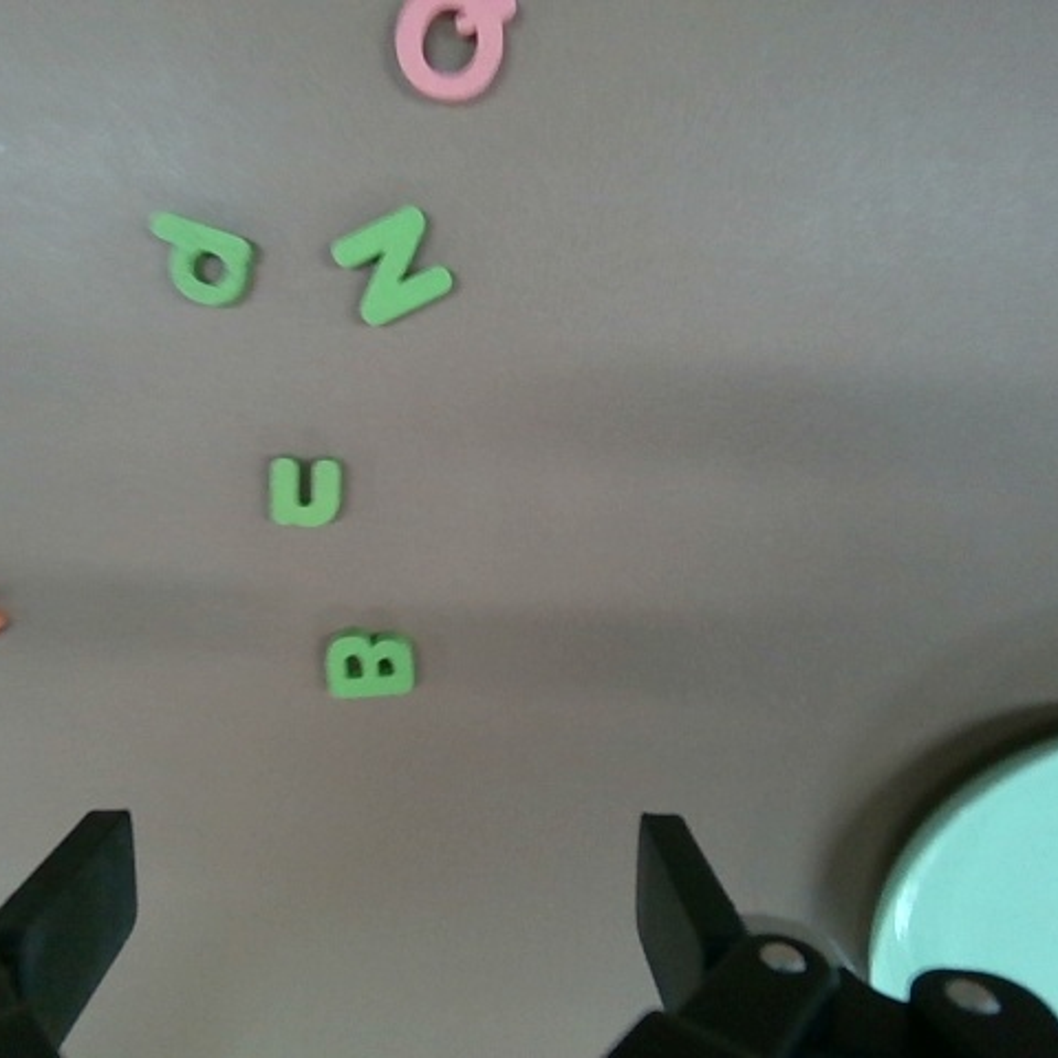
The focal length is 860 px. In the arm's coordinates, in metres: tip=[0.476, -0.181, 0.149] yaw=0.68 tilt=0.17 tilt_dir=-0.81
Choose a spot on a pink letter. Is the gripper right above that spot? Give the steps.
Pink letter: pixel (411, 34)
Spot straight below the gripper: (405, 596)
Error right in the image ≈ 0.007 m
Error up in the image ≈ 0.186 m
Image right, in the arm's axes = (cos(yaw), sin(yaw)) = (cos(0.68), sin(0.68)) = (0.778, 0.629)
Image up, in the arm's axes = (-sin(yaw), cos(yaw)) = (-0.629, 0.778)
Move = error right * image right + error up * image up = 0.007 * (0.778, 0.629) + 0.186 * (-0.629, 0.778) = (-0.112, 0.149) m
Goal = tip + move = (0.476, -0.181) + (-0.112, 0.149) = (0.364, -0.032) m
Length of the move = sqrt((-0.112)^2 + 0.149^2) = 0.186 m
Lined up (within 0.02 m)? 0.186 >= 0.02, so no
